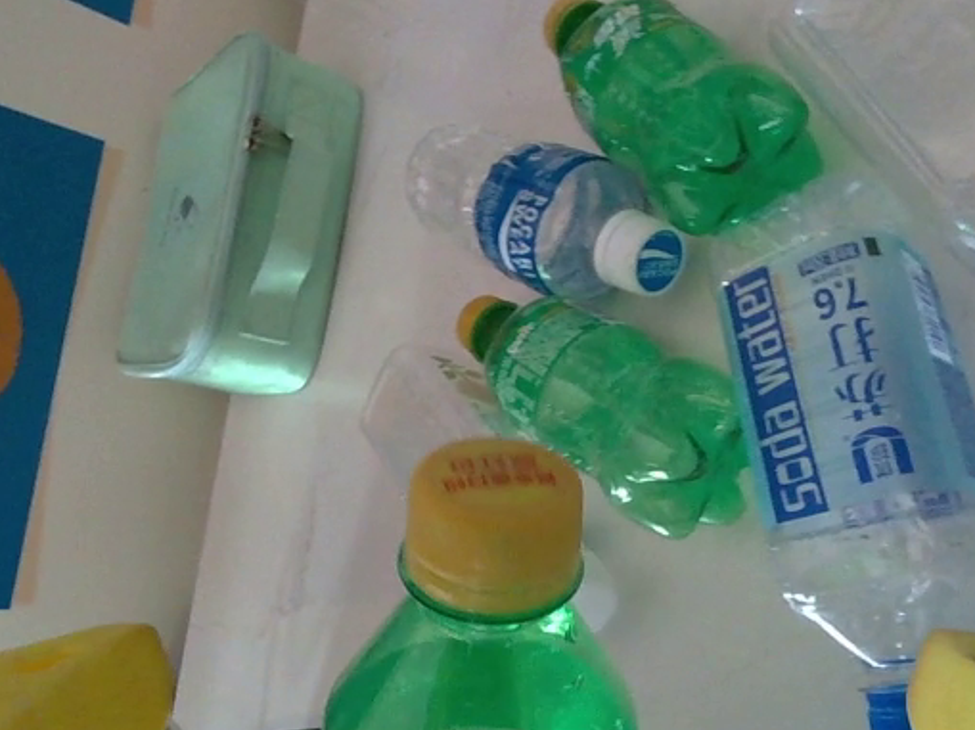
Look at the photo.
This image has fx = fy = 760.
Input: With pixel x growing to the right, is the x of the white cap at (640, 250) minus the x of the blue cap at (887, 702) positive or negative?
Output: negative
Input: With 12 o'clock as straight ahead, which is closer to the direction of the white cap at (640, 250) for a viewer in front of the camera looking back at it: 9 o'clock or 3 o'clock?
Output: 9 o'clock
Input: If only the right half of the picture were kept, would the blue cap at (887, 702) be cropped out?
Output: no
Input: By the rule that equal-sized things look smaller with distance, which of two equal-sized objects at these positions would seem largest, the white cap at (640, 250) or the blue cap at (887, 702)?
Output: the blue cap
